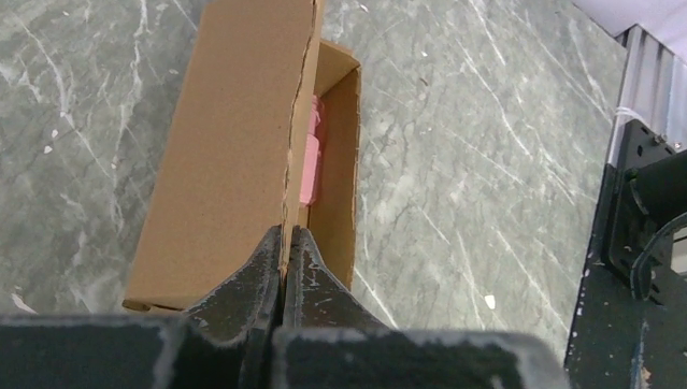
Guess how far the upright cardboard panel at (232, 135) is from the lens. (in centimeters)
19.4

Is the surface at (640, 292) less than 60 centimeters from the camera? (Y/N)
Y

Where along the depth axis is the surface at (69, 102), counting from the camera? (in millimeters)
261

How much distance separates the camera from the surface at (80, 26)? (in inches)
11.1

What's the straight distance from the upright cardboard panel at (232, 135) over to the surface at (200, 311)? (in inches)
4.9

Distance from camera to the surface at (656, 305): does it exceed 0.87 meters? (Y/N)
N

